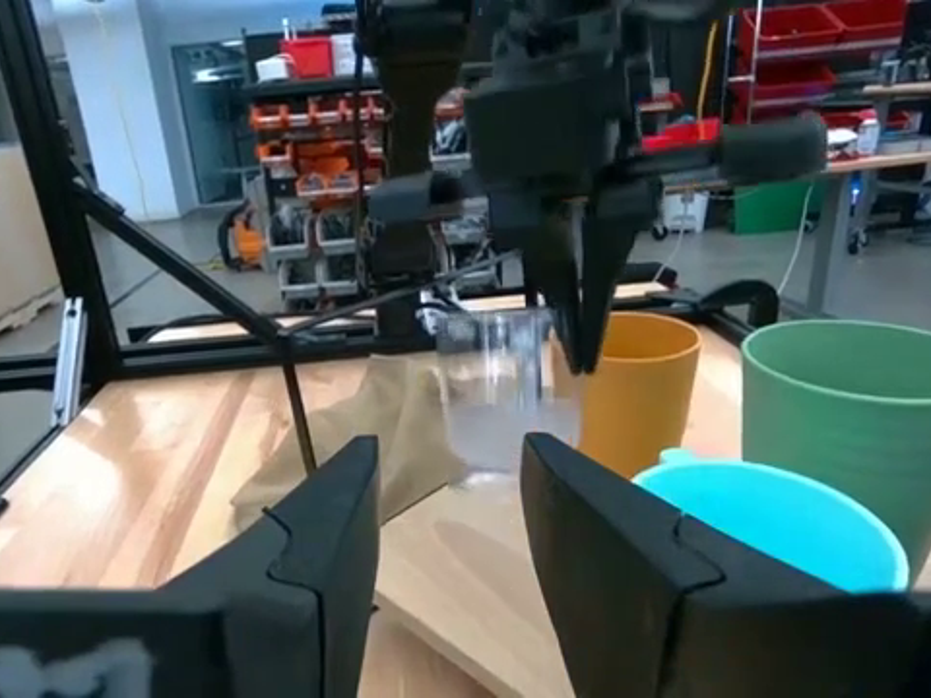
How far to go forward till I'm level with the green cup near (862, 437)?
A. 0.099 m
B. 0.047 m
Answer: A.
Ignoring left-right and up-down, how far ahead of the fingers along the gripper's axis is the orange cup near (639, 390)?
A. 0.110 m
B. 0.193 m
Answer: B.
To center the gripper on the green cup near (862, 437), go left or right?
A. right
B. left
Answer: A.
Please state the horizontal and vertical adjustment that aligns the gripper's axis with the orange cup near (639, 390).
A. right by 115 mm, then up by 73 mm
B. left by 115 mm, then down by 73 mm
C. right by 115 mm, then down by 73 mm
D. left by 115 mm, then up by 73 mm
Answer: C.
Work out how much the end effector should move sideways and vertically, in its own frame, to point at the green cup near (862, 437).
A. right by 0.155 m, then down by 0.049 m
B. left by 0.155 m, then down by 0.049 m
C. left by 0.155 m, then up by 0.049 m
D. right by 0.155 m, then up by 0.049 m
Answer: A.
